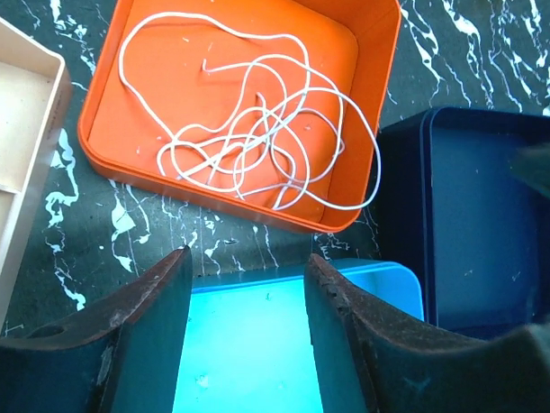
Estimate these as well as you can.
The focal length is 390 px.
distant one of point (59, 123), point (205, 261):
Point (205, 261).
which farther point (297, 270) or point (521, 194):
Point (521, 194).
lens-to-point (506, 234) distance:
38.8 cm.
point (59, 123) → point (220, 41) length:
13.2 cm.
